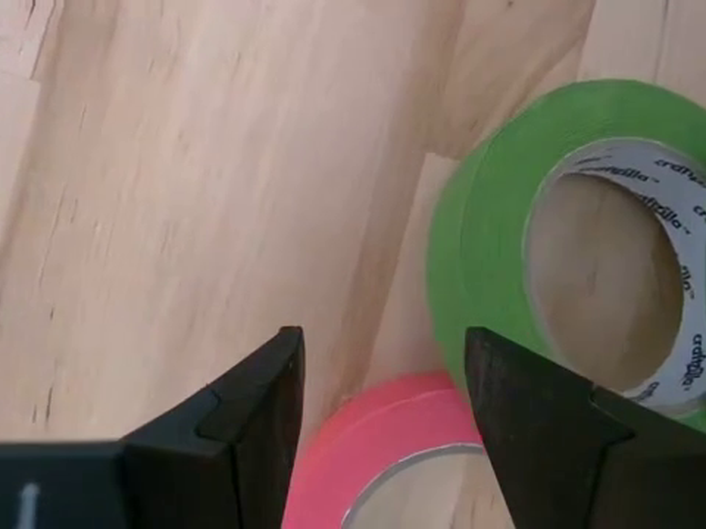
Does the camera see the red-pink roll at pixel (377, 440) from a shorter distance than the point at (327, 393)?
yes
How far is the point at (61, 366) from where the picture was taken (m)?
It's 0.168 m away.
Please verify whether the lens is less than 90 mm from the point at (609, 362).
no
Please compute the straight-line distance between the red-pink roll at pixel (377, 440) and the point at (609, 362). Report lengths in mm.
Estimated: 96 mm.
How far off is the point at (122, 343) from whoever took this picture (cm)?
Looks like 16.9 cm.
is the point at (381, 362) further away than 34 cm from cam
no
